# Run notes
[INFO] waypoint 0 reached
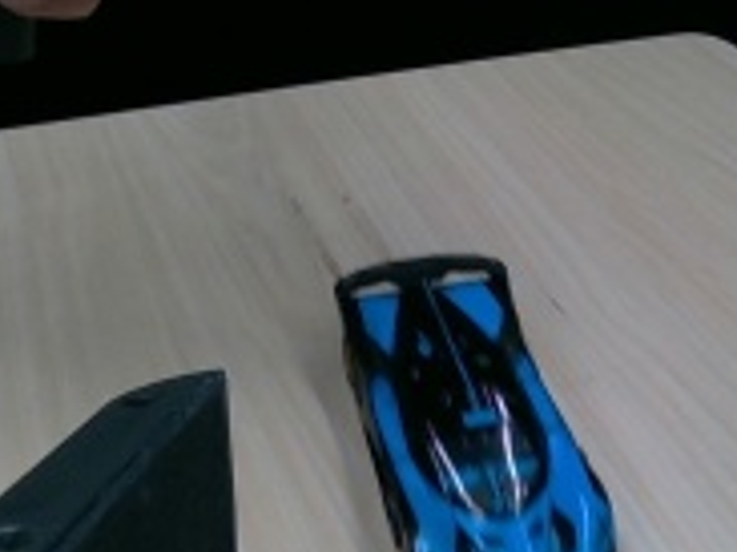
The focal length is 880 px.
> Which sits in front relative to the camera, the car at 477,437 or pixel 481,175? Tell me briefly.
The car at 477,437, by the look of it.
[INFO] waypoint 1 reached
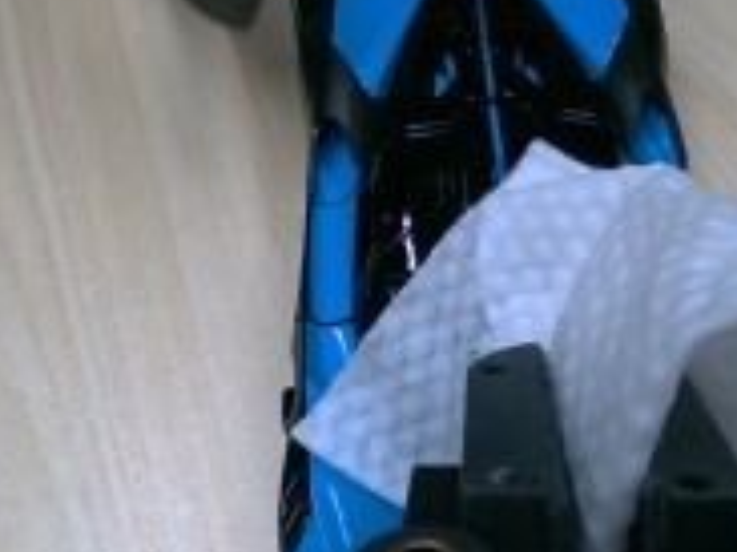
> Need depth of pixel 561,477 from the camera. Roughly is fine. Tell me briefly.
The camera is 72 mm from pixel 561,477.
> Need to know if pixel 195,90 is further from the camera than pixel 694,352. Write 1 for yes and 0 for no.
1
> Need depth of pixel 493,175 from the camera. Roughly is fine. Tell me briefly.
The depth is 148 mm.
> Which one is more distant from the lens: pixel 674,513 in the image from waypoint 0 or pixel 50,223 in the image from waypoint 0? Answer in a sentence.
The more distant is pixel 50,223 in the image from waypoint 0.
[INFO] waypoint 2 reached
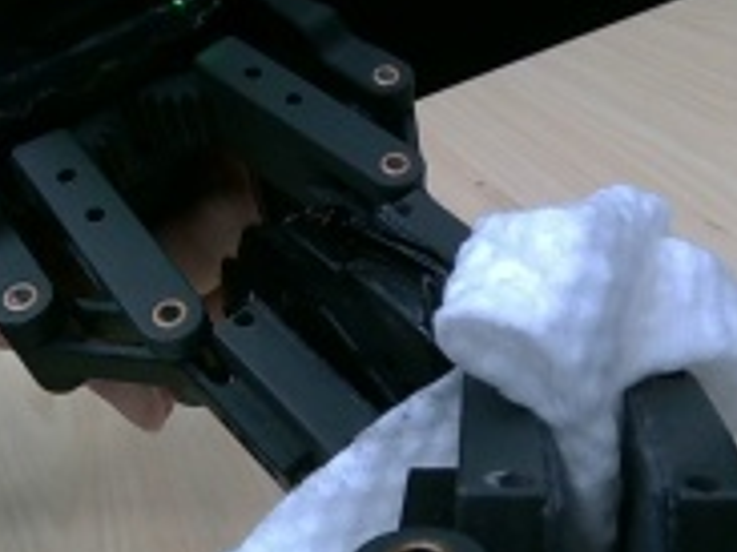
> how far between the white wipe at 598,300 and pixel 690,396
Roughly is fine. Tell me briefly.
It comes to 14 mm.
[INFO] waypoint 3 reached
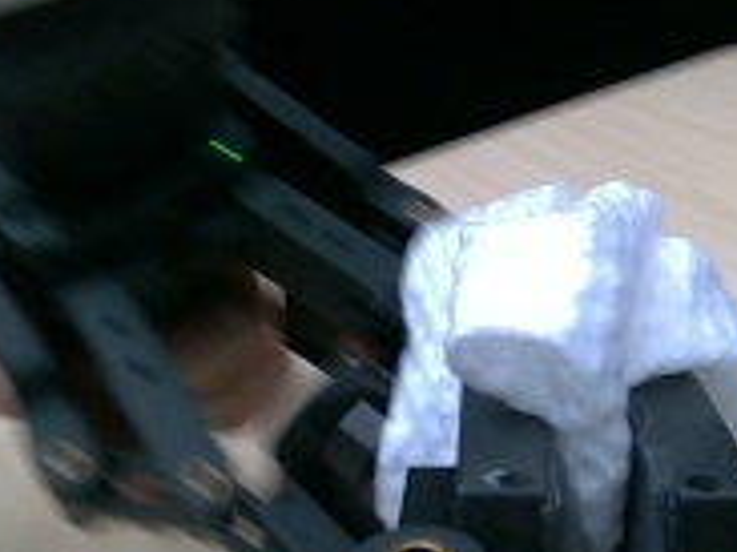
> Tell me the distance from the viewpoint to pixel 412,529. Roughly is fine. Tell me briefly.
I'd say 71 mm.
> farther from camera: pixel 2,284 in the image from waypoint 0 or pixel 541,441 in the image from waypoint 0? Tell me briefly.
Pixel 2,284 in the image from waypoint 0 is farther.
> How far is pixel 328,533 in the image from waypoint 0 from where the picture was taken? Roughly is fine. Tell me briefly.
Around 284 mm.
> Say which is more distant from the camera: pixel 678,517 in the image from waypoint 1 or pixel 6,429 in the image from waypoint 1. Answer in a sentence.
Pixel 6,429 in the image from waypoint 1 is the farther one.
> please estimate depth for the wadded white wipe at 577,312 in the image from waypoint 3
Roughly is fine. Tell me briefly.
Around 86 mm.
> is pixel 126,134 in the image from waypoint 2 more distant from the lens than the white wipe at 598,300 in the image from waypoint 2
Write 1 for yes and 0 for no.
1
